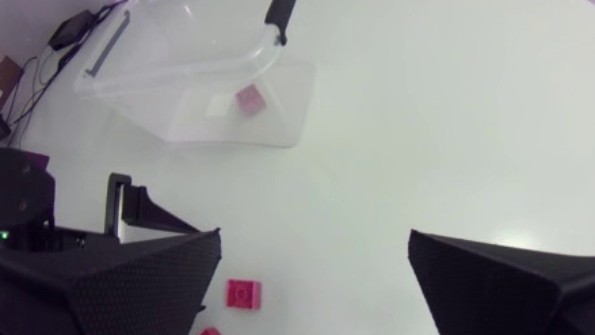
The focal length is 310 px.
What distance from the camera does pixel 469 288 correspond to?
0.233ft

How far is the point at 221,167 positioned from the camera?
0.404m

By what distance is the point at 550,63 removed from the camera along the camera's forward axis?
32.5cm

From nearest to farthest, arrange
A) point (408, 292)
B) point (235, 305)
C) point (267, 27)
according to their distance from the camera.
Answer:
point (267, 27) < point (408, 292) < point (235, 305)

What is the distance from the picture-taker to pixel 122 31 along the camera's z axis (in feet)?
1.194

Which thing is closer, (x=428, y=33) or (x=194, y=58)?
(x=428, y=33)

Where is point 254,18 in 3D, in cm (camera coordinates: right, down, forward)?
(-6.1, -20.0, 37.8)

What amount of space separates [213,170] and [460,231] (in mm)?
314

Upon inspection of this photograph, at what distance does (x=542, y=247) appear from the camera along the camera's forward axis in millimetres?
247

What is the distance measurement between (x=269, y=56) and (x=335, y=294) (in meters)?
0.237

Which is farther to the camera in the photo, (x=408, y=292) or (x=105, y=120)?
(x=105, y=120)

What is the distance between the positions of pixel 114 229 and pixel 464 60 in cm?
46.2

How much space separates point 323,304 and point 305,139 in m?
0.199

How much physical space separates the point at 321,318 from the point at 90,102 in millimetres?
675

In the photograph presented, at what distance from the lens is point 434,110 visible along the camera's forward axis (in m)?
0.351

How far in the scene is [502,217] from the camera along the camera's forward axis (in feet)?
0.907

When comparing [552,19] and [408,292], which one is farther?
[552,19]

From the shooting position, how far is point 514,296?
0.052 meters

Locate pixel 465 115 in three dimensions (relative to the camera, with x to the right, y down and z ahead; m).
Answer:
(0.206, -0.063, 0.336)

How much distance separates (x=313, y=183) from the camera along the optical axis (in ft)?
1.172

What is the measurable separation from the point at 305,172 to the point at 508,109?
27.4 centimetres

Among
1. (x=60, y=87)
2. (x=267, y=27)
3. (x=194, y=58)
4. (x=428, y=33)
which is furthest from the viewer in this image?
(x=60, y=87)

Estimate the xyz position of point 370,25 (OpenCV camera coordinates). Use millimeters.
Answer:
(113, -225, 441)
